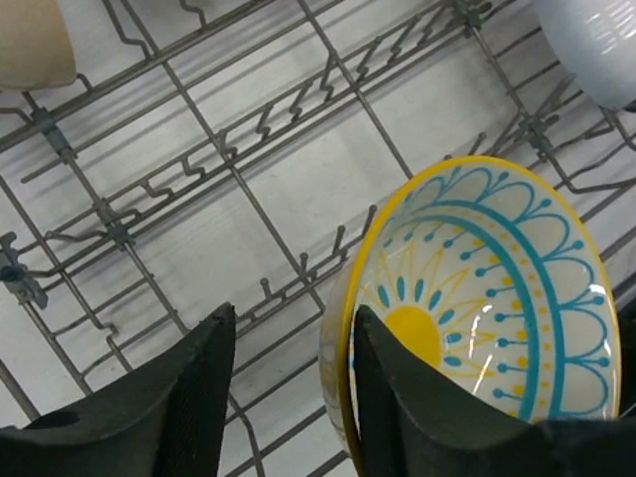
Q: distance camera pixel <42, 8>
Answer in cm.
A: Approximately 27.4 centimeters
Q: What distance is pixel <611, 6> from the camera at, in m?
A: Approximately 0.349 meters
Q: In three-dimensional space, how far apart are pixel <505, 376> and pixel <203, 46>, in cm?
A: Approximately 31.2 centimeters
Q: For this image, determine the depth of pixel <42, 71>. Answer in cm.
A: Approximately 30.0 centimeters
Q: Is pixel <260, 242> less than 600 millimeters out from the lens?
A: Yep
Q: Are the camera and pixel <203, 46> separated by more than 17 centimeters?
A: Yep
